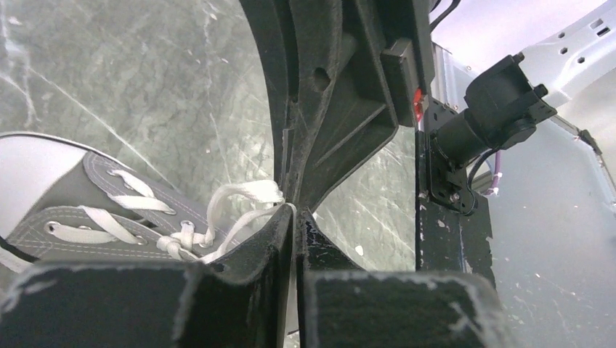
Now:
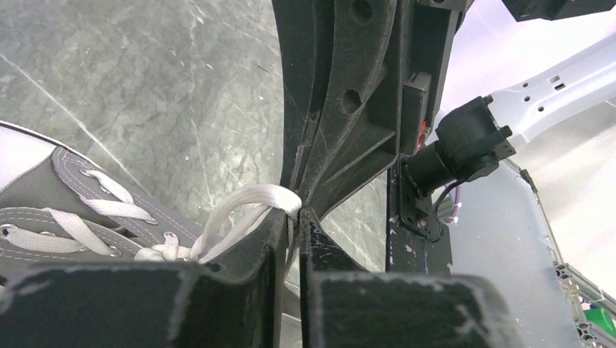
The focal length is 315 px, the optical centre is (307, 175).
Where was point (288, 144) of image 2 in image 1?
[275, 129]
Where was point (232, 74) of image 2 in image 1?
[248, 65]
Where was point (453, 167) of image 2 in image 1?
[485, 135]
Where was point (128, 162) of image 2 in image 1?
[154, 159]
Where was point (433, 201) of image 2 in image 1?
[467, 173]
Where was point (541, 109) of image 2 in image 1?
[581, 60]
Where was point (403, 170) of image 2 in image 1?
[432, 143]
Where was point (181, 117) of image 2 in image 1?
[200, 113]
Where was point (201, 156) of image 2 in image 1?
[221, 148]
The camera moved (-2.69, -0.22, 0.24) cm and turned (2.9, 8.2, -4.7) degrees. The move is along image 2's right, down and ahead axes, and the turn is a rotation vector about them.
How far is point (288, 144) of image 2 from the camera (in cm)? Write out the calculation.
Match in image 1: (275, 129)
Lens distortion: small
Without the rotation = (275, 129) rotated by (-2.9, -8.2, 4.7) degrees = (232, 140)
Parallax in x = 232 - 288 = -56 px
Pixels from centre = 232 - 307 = -75 px
Depth = (focal length × move right - pixels from centre × move ahead) / parallax = (315 × (-2.69) - (-75) × 0.24) / (-56) = (-847.35 - (-18)) / (-56) = -829.35 / (-56) = 14.8 cm
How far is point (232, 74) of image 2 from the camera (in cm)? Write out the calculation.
Match in image 1: (248, 65)
Lens distortion: small
Without the rotation = (248, 65) rotated by (-2.9, -8.2, 4.7) degrees = (210, 73)
Parallax in x = 210 - 232 = -22 px
Pixels from centre = 210 - 307 = -97 px
Depth = (focal length × move right - pixels from centre × move ahead) / parallax = (315 × (-2.69) - (-97) × 0.24) / (-22) = (-847.35 - (-23.28)) / (-22) = -824.07 / (-22) = 37.5 cm
